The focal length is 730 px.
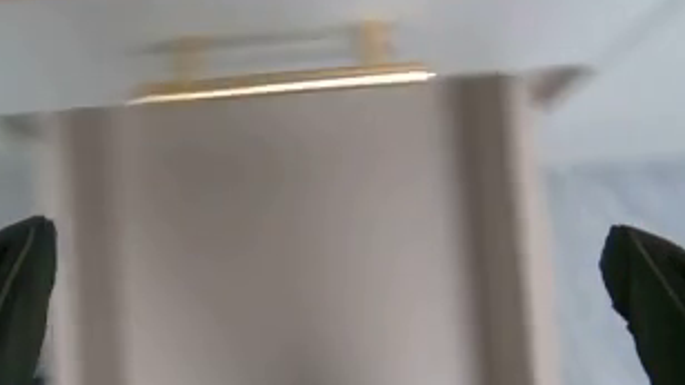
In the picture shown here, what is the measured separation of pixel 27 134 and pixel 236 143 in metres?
0.171

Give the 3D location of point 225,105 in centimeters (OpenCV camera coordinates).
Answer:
(-10.1, -7.4, 62.8)

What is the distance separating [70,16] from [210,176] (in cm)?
32.0

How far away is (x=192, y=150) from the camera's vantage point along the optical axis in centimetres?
62.4

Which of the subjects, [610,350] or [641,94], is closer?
[641,94]

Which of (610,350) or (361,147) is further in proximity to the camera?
(610,350)

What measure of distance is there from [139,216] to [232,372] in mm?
157

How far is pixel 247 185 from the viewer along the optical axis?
625 mm

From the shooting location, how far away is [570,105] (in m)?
0.629

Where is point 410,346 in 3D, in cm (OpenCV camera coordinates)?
(5.7, 13.3, 62.6)

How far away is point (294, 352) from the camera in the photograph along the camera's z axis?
621mm

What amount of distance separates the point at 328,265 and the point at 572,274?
1.649 ft

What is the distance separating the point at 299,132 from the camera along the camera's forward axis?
63.4 centimetres

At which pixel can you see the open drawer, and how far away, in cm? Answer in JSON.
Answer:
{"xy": [296, 308], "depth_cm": 62.1}

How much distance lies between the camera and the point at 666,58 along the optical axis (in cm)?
50.5

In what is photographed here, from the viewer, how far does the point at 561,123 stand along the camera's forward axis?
71.0 centimetres

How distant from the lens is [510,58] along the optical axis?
454 millimetres
